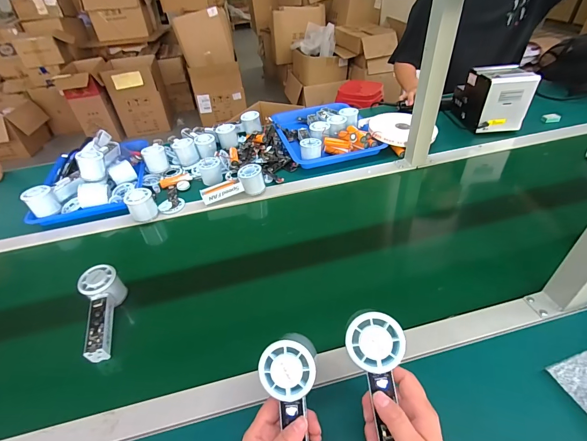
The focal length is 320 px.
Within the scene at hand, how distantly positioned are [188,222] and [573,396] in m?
0.734

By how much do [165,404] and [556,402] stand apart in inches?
19.05

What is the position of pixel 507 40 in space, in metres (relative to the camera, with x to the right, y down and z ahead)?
(0.722, -0.604, 1.087)

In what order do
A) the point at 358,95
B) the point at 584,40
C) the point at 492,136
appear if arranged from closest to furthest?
the point at 492,136, the point at 584,40, the point at 358,95

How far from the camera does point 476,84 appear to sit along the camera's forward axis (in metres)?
0.875

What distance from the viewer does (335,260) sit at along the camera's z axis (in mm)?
615

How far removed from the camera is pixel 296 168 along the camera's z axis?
2.733 ft

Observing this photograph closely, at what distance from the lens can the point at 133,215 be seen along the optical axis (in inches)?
27.54

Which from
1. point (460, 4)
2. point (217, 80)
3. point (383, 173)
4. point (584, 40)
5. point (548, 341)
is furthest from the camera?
point (217, 80)

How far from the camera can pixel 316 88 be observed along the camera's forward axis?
257.7 centimetres

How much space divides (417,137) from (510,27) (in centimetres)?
68.3

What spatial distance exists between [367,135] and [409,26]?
61.1cm

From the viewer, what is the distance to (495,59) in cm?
112.4

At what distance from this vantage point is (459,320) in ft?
1.548

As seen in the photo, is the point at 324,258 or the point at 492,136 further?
the point at 492,136

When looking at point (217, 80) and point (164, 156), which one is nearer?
point (164, 156)

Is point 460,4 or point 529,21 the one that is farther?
point 529,21

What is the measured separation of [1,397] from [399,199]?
106.2 cm

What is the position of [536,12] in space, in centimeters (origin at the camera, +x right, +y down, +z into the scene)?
(78.8, -67.2, 105.0)

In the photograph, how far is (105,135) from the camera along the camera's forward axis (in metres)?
0.946

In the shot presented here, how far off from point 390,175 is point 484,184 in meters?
0.390

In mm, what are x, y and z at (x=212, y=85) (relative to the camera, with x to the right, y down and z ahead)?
(-667, -1108, 2635)

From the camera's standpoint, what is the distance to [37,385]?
74.0 cm
